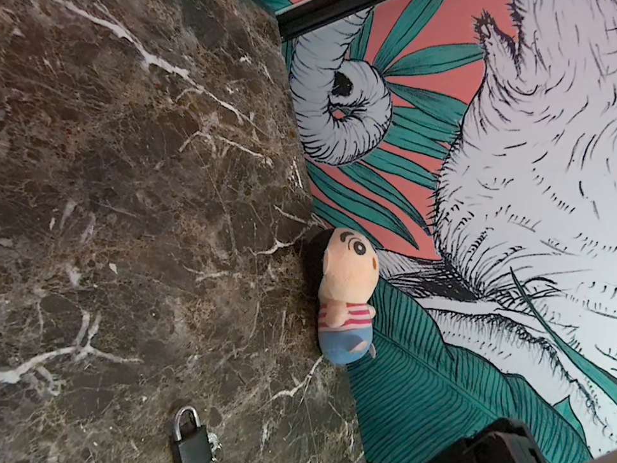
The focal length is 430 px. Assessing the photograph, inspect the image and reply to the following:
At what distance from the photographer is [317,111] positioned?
75.9cm

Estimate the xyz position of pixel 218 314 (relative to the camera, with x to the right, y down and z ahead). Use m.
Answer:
(-0.083, 0.078, 0.442)

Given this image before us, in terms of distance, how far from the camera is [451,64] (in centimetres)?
64.9

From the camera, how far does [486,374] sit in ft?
2.062

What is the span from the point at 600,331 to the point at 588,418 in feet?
0.415

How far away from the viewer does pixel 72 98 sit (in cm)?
36.3

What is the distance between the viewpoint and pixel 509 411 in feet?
2.006

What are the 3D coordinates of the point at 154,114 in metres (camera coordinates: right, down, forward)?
(-0.133, -0.097, 0.431)

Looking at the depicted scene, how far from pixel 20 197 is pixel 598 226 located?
63.8 cm

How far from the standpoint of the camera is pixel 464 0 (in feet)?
2.095

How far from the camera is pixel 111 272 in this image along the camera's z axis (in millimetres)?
356

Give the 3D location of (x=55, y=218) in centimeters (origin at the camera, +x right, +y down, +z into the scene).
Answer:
(-16.5, -0.6, 33.0)

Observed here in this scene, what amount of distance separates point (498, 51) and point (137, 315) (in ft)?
1.898

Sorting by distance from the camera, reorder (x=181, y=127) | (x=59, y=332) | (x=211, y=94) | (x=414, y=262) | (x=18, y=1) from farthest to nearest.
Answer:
(x=414, y=262)
(x=211, y=94)
(x=181, y=127)
(x=18, y=1)
(x=59, y=332)

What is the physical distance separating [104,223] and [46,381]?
112 mm

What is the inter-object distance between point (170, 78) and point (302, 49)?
1.198 ft

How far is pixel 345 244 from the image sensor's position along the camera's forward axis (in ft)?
1.854

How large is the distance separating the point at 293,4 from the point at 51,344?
60.6 cm

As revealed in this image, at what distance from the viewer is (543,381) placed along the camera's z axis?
0.588 meters

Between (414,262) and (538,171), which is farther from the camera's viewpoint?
(414,262)

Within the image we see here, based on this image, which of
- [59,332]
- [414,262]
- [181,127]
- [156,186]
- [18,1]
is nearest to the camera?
[59,332]

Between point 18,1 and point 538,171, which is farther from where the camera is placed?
point 538,171

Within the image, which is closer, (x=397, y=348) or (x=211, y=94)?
(x=211, y=94)
